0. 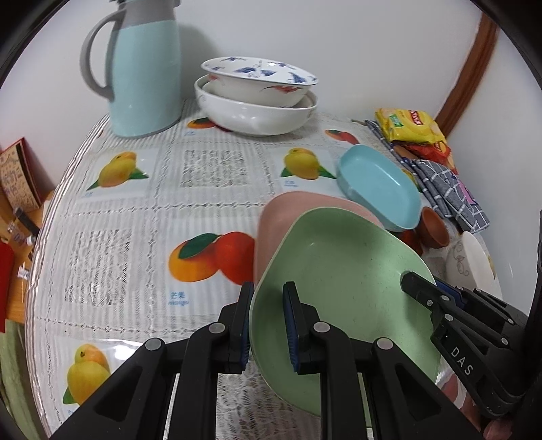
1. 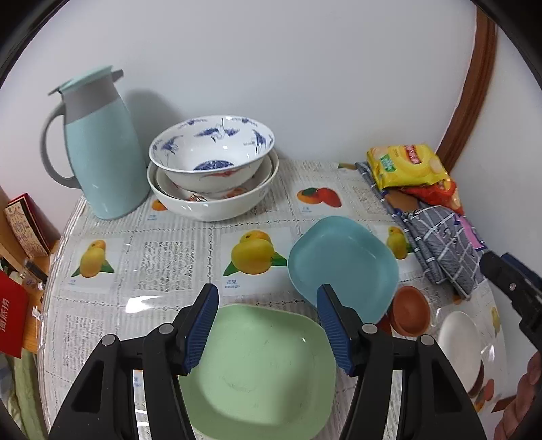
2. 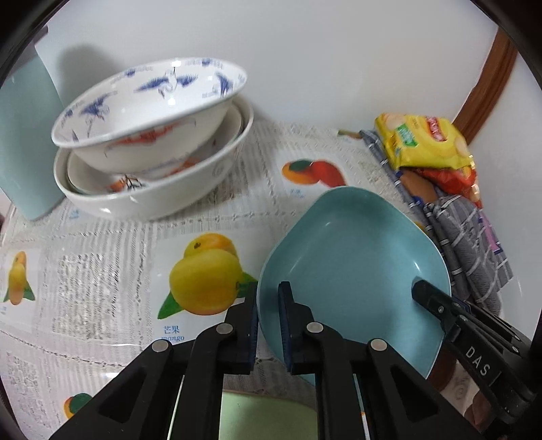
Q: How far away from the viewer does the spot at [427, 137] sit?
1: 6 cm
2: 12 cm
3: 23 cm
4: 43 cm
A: 3
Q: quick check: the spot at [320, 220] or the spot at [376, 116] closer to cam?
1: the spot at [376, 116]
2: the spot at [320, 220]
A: 2
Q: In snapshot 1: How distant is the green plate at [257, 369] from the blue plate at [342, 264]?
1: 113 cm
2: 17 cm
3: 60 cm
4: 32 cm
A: 2
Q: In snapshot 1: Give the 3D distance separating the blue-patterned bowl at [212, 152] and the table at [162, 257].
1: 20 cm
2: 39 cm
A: 1
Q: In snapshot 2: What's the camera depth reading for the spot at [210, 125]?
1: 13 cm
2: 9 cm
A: 1
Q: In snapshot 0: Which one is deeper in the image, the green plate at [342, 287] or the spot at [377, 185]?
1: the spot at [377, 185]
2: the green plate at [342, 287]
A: 1
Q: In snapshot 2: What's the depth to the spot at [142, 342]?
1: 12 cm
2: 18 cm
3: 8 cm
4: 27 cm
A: 1
